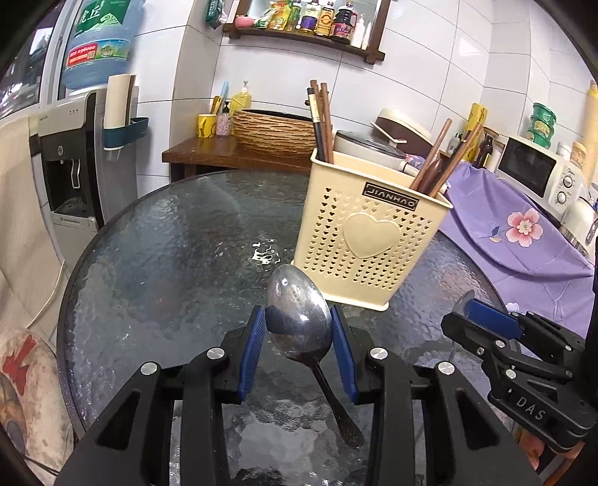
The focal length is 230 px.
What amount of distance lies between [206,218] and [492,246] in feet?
2.835

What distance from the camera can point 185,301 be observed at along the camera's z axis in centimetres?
22.5

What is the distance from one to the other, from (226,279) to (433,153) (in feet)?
0.957

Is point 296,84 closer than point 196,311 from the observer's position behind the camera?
No

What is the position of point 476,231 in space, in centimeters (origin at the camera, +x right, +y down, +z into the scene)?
(64.0, -7.0, 64.2)

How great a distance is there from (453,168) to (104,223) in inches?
36.48

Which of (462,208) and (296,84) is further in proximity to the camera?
(296,84)

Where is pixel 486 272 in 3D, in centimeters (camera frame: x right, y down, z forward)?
(62.6, 7.0, 57.2)

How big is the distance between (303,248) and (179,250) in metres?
0.177

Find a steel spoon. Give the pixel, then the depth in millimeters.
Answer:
(299,318), 115 millimeters

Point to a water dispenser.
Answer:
(71,161)

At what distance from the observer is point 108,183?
54.9cm

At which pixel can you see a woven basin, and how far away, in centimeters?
(273, 131), 65.5 centimeters

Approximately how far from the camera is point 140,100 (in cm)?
55.0

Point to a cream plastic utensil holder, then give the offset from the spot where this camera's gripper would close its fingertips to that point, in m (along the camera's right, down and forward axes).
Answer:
[368, 239], offset (0.068, -0.046, 0.083)

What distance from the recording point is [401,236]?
0.677 feet

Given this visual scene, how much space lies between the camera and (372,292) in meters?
0.258

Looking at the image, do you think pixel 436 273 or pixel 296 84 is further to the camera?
pixel 296 84

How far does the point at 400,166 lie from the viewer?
28.40 inches

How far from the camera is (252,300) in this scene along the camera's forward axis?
0.821 ft

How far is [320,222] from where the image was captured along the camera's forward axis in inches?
8.33
